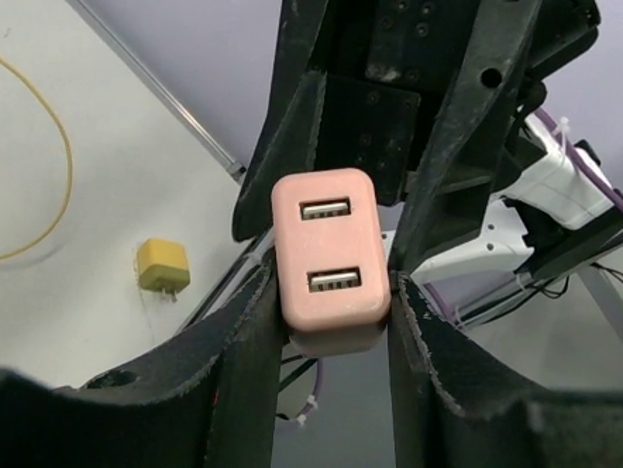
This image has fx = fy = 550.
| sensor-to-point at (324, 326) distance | 10.2 cm |
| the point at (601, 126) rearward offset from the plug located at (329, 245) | 51.5 cm |
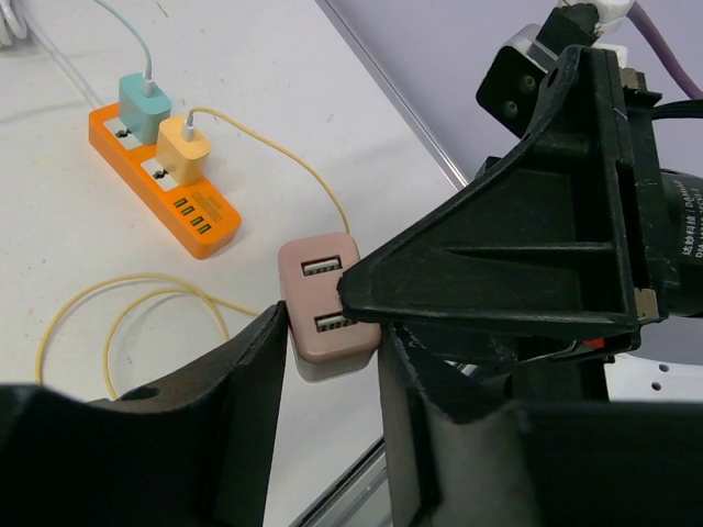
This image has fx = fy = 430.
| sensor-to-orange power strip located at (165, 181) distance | 38.0 cm |
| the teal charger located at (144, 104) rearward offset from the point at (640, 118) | 20.9 cm |
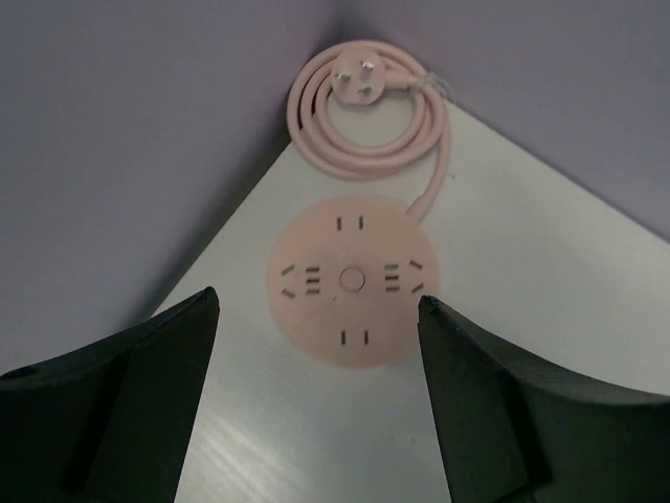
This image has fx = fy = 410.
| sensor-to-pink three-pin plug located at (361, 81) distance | 26.6 cm |
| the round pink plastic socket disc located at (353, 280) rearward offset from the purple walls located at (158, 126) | 7.0 cm |
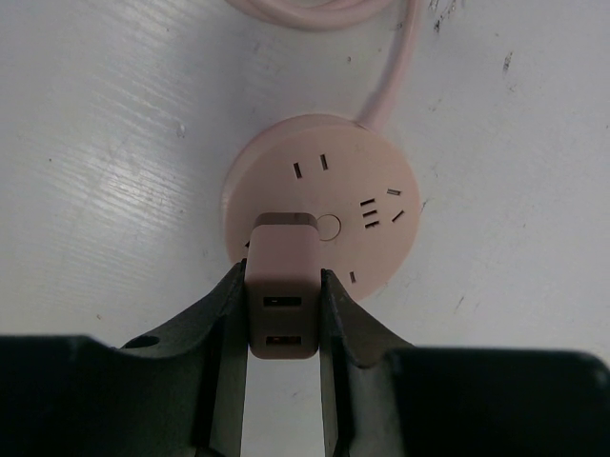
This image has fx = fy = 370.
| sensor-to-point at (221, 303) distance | 10.2 cm |
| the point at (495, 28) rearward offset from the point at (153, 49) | 2.8 cm |
